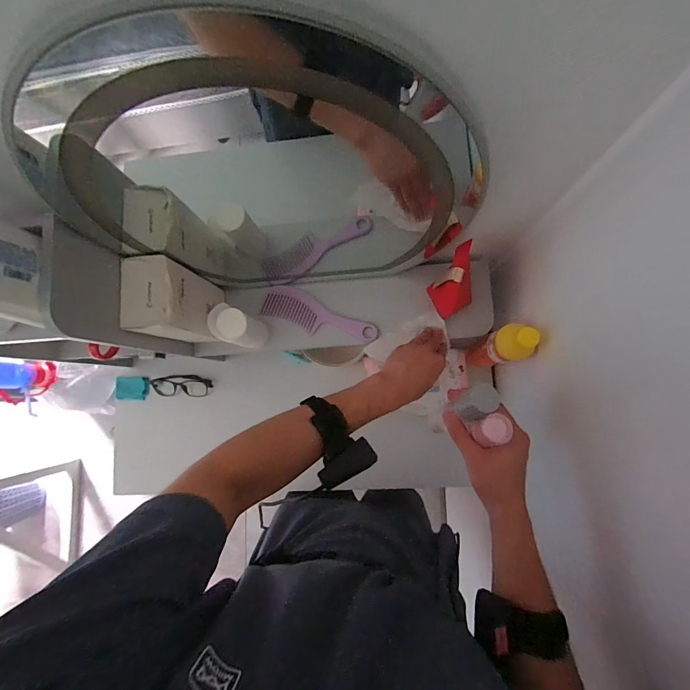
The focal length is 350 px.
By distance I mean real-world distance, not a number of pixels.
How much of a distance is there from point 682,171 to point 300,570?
1.585ft

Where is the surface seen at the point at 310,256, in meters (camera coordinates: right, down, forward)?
(-0.061, -0.156, 0.614)

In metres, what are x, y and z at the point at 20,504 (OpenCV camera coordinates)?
(-1.283, 0.632, 1.371)

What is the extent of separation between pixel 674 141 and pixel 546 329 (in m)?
0.257

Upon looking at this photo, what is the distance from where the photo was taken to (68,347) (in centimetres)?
61.6

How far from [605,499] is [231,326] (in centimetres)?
51.0

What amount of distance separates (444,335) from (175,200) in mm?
445

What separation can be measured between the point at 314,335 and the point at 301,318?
3.8 centimetres

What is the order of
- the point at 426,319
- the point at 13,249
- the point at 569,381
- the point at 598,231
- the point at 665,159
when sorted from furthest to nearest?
the point at 426,319 → the point at 569,381 → the point at 598,231 → the point at 13,249 → the point at 665,159

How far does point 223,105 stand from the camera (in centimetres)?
165.1

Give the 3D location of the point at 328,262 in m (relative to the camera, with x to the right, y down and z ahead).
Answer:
(-0.029, -0.146, 0.616)

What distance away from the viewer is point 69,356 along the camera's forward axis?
619 millimetres

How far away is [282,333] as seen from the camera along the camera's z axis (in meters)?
0.609

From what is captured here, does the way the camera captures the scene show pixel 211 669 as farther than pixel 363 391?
No

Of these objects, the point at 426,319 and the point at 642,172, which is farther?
the point at 426,319

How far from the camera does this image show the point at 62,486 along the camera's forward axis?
4.941 ft

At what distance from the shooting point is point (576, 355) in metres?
0.426

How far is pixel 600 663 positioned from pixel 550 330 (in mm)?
368

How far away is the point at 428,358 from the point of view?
474 millimetres

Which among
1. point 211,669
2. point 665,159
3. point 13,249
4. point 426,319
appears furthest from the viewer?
point 426,319

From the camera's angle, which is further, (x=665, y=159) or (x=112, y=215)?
(x=112, y=215)

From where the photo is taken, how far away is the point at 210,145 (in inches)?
69.62

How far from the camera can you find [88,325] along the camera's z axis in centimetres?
40.5
